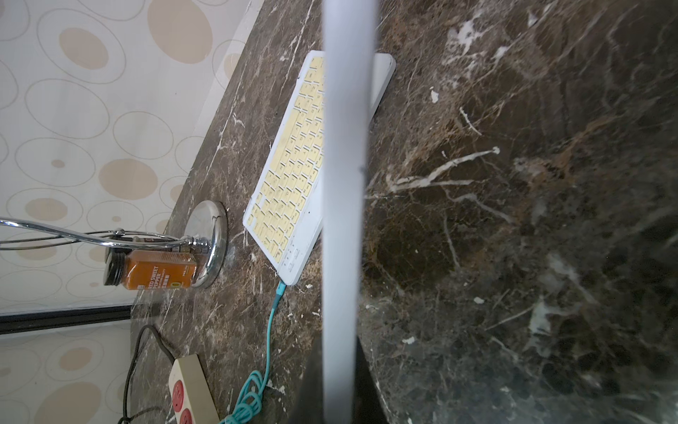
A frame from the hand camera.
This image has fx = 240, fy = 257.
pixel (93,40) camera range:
16.1 inches
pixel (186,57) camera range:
19.1 inches
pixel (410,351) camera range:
6.8 inches
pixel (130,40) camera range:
17.0 inches
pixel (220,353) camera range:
13.5 inches
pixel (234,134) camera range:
17.4 inches
